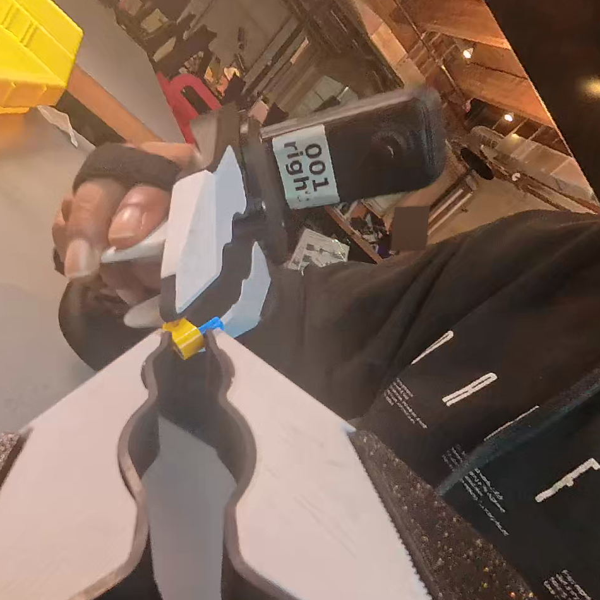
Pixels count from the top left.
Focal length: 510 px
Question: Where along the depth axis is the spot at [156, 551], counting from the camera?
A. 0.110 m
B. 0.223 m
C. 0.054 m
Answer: B.

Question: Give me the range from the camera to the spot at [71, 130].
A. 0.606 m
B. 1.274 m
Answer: A.

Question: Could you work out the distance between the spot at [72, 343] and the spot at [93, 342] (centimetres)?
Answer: 1.3 cm

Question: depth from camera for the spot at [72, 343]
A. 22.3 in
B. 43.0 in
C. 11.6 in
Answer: C.

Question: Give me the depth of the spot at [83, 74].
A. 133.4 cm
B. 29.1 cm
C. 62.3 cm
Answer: C.

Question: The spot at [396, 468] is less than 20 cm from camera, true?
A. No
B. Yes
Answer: B.

